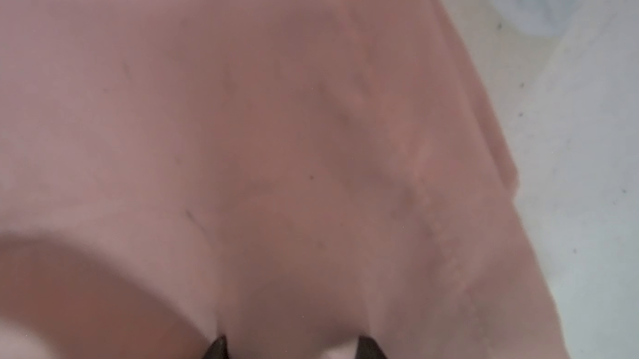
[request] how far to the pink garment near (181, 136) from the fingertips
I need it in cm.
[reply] Around 6.8 centimetres to the pink garment.
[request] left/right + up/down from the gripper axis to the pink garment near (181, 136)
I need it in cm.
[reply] Move 2.8 centimetres left and 6.1 centimetres up.
